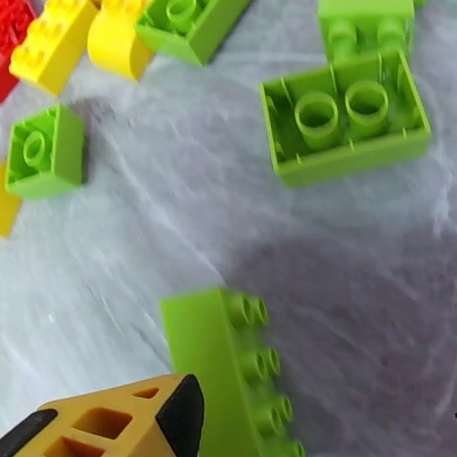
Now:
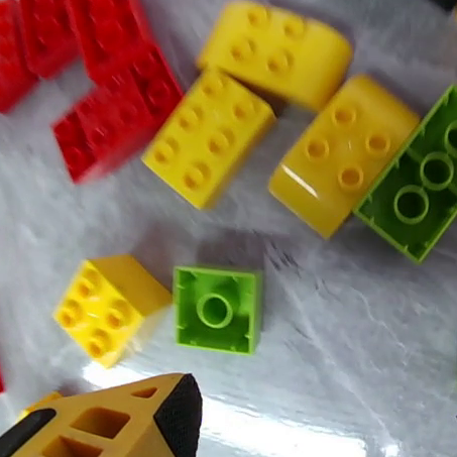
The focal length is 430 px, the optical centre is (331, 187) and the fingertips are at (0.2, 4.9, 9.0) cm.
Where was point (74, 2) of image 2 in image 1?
out of view
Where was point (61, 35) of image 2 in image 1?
out of view
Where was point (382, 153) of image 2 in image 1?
out of view
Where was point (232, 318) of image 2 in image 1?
[45, 148]
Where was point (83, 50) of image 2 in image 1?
out of view
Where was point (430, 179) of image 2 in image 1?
out of view
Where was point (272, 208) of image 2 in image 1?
[98, 77]
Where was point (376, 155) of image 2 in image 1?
out of view
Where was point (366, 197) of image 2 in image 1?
[143, 13]
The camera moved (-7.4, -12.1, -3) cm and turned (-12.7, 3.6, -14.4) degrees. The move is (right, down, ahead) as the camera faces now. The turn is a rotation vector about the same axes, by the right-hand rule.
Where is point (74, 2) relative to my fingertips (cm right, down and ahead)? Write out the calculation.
In image 1: out of view, so can't triangulate
Estimated depth: about 16.1 cm
Right of the camera: about -12.4 cm
Down from the camera: about -8.9 cm
From the fingertips = (right, down, depth) - fingertips = (-12.4, -8.9, 16.1) - (0.2, 4.9, 9.0) = (-12.6, -13.8, 7.1) cm
Between the fingers? no
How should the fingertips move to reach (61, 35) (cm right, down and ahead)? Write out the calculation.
In image 1: out of view, so can't triangulate
Estimated depth: about 16.2 cm
Right of the camera: about -13.0 cm
Down from the camera: about -7.3 cm
From the fingertips = (right, down, depth) - fingertips = (-13.0, -7.3, 16.2) - (0.2, 4.9, 9.0) = (-13.2, -12.2, 7.2) cm
Between the fingers? no
